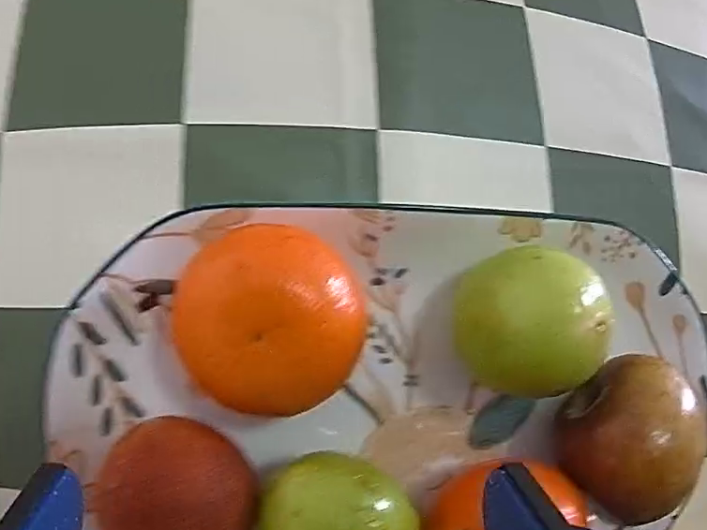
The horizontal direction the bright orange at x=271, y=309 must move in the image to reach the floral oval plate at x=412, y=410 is right.
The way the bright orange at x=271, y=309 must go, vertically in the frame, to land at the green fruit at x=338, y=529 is down.
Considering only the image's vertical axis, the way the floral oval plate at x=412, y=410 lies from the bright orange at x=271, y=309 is down.
